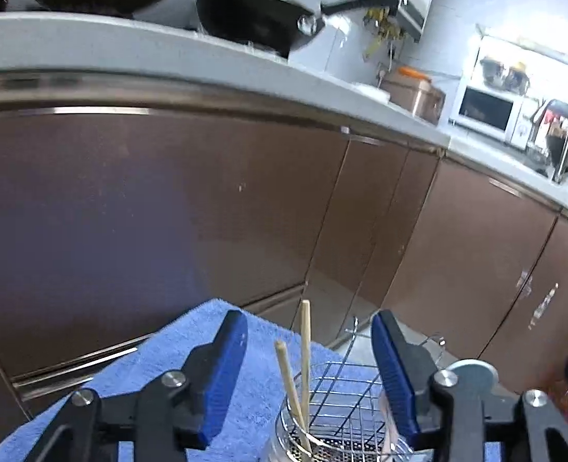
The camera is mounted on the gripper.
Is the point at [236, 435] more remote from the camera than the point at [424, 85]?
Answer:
No.
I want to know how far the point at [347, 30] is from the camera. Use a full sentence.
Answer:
The camera sees the point at [347, 30] at a depth of 1.144m.
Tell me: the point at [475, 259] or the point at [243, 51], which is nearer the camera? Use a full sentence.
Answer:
The point at [475, 259] and the point at [243, 51] differ in depth, and the closer of them is the point at [243, 51].
